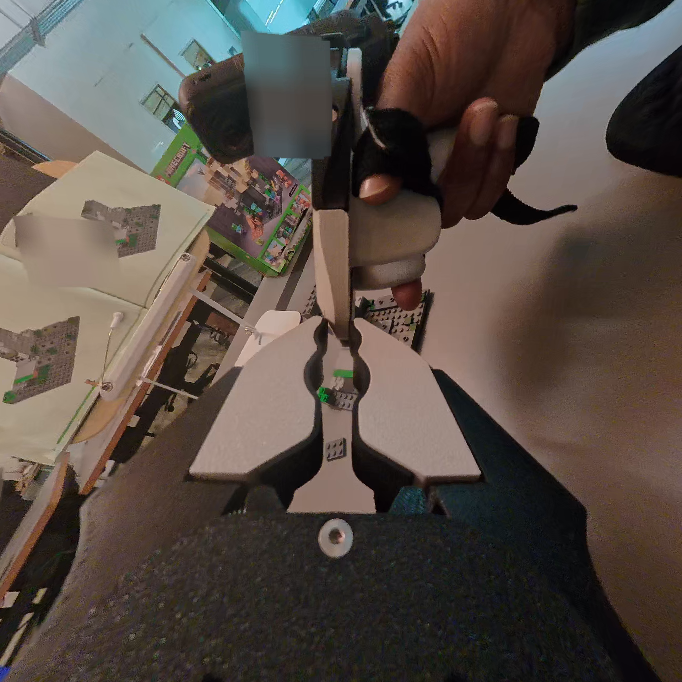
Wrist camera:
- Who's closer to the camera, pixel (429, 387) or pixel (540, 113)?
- pixel (429, 387)
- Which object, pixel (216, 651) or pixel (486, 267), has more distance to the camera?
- pixel (486, 267)
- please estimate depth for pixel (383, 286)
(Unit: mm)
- 162 millimeters
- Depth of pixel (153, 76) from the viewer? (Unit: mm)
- 4066 millimeters
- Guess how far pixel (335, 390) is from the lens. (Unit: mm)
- 311 millimeters
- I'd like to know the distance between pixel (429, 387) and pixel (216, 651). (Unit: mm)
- 71 millimeters
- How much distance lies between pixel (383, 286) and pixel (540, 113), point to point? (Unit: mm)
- 291 millimeters
